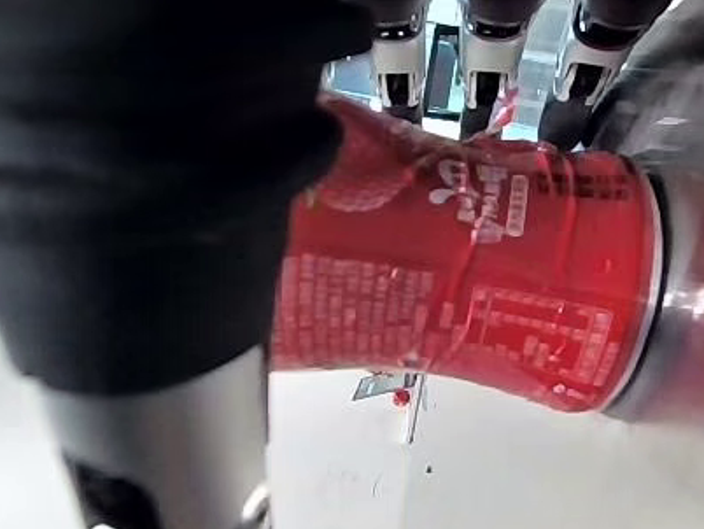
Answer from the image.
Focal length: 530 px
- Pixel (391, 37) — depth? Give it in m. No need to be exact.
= 0.14
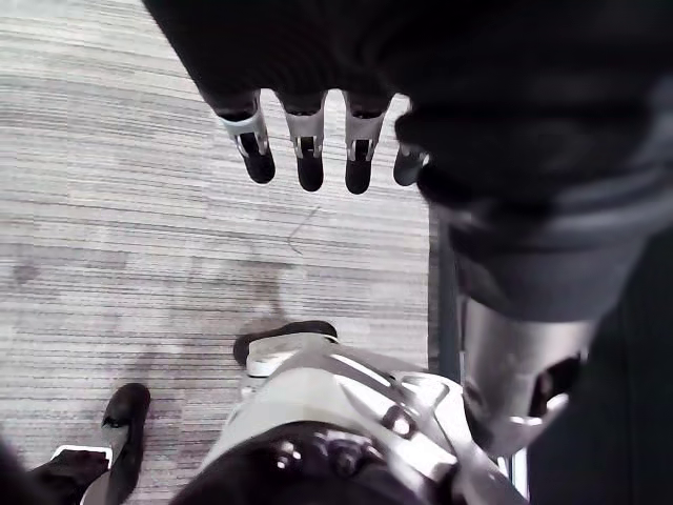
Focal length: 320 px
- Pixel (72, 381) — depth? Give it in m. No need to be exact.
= 0.50
